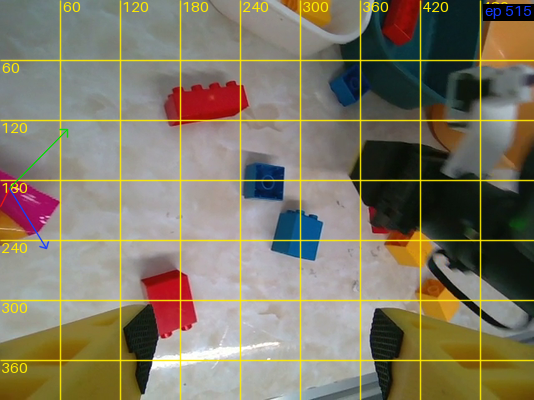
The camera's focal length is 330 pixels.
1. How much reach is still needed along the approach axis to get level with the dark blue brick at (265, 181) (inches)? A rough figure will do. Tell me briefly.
Looks like 8in.
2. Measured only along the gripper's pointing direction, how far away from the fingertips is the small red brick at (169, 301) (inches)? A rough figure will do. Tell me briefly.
5in along the approach axis.
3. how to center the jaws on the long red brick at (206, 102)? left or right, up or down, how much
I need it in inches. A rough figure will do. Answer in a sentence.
Shift it 2in to the left and 1in up.
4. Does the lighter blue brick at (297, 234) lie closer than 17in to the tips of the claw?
Yes
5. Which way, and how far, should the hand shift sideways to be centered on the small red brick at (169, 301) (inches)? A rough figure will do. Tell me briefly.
About 3in to the left, I think.
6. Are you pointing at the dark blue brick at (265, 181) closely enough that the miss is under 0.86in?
No
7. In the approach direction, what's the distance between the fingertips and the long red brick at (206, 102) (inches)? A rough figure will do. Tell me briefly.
8in from the fingertips.
